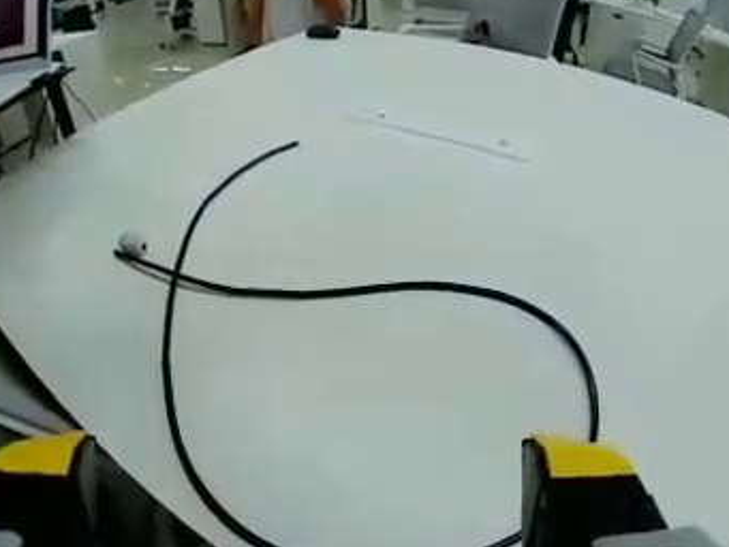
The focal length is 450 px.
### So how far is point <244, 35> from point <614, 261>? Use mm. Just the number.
4057

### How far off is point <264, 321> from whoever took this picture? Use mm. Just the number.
372

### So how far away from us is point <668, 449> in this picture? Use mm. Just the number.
267

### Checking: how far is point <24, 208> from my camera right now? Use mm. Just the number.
511

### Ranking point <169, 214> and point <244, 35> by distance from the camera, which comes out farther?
point <244, 35>

